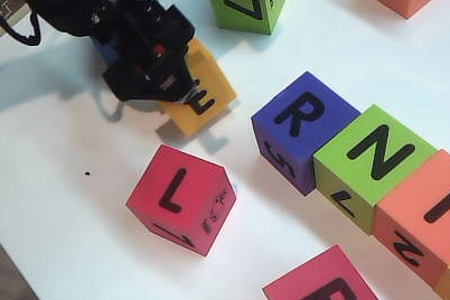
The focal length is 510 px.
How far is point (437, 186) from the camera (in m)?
0.289
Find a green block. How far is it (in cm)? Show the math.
Location: (375, 152)
Edges: (335, 204), (399, 122)
Size in the image = sqrt((399 - 335)^2 + (204 - 122)^2) = 104 px
Actual size ≈ 6.5 cm
Distance from the camera = focal length * actual size / size in the image = 510 * 6.5 / 104 = 31.9 cm
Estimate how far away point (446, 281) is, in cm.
28.9
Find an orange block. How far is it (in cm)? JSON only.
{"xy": [442, 208], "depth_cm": 28.4}
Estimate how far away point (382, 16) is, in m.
0.404
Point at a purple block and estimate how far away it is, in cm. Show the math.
Location: (306, 115)
Edges: (273, 165), (332, 91)
Size in the image = sqrt((332 - 273)^2 + (165 - 91)^2) = 95 px
Actual size ≈ 6.3 cm
Distance from the camera = focal length * actual size / size in the image = 510 * 6.3 / 95 = 33.8 cm
